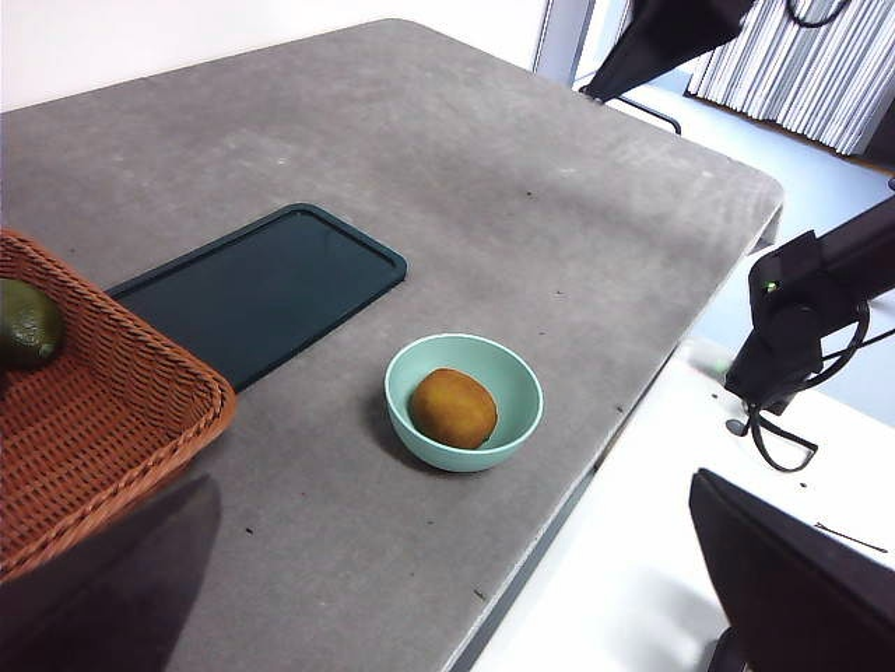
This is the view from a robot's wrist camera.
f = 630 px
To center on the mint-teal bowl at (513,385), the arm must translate right.
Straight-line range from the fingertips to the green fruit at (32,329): 0.45 meters.
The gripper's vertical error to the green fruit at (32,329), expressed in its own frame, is 0.08 meters down.
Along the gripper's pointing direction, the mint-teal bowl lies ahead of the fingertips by 0.36 meters.
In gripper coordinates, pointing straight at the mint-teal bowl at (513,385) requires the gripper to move down.
